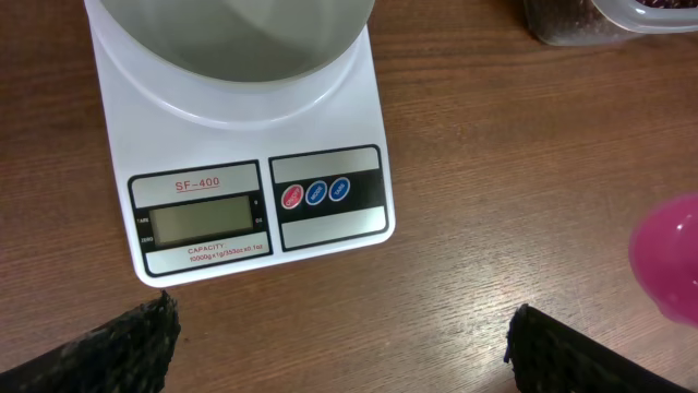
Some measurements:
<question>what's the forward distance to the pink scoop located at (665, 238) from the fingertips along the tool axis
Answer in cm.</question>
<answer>2.8 centimeters.</answer>
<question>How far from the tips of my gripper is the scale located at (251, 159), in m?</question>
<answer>Looks like 0.131 meters.</answer>
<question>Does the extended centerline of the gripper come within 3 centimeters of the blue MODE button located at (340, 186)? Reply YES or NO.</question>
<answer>YES</answer>
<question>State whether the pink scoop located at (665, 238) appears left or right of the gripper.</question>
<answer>Pretty sure it's right.</answer>
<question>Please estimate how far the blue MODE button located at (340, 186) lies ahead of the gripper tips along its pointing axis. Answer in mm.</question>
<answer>I'd say 127 millimeters.</answer>
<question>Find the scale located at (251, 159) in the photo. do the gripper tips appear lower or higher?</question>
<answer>In the photo, the gripper tips appear lower than the scale located at (251, 159).</answer>
